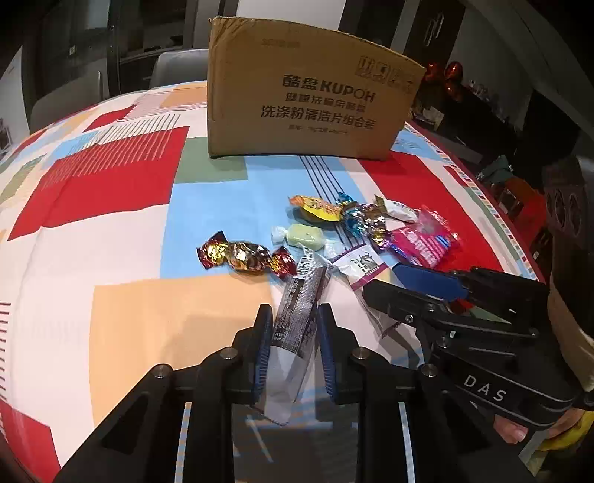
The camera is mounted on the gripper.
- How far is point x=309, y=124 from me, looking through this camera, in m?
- 0.213 m or so.
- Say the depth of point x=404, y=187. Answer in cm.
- About 25.5 cm.
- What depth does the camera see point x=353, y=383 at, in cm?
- The camera is 6.7 cm from point x=353, y=383.
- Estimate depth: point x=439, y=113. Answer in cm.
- Looks like 185.9 cm.
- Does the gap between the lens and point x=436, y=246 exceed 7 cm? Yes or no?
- Yes
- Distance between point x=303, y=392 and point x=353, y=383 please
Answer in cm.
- 5.3 cm
